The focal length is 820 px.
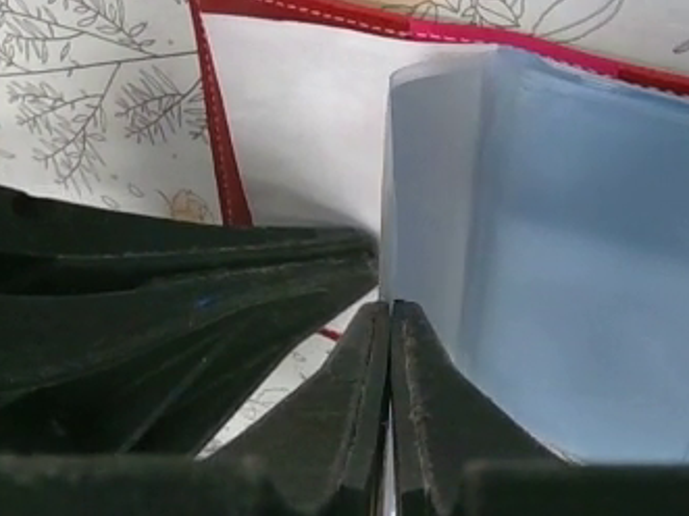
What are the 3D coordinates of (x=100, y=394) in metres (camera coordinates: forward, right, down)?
(0.180, -0.052, 0.029)

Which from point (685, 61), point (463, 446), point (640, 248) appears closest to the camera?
point (463, 446)

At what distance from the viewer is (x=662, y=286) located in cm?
16.7

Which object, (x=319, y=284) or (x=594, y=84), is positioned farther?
(x=319, y=284)

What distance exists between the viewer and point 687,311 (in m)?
0.167

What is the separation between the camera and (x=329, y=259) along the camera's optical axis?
0.197 metres

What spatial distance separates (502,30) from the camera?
0.522 ft

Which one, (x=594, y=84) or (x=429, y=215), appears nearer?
(x=594, y=84)

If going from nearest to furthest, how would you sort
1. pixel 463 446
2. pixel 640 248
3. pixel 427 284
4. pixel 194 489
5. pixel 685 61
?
pixel 194 489 < pixel 463 446 < pixel 685 61 < pixel 640 248 < pixel 427 284

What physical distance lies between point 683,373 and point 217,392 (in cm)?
10.9

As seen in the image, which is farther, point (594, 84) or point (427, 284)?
point (427, 284)

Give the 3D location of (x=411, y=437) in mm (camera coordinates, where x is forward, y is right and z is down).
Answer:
(85, 7, 19)

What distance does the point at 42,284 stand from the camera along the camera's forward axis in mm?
164

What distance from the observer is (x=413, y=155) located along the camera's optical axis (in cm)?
16.9

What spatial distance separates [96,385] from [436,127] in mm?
90

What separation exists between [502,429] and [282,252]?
109mm

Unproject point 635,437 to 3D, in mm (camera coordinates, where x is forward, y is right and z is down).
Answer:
(191, 69, 43)

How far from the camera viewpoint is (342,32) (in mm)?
169

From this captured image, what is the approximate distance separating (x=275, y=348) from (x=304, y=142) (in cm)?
5.2

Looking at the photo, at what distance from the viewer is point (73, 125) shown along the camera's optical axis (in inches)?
10.08

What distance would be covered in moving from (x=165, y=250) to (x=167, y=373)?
0.094ft

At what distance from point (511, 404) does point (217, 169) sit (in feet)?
0.330

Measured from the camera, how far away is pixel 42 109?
260mm
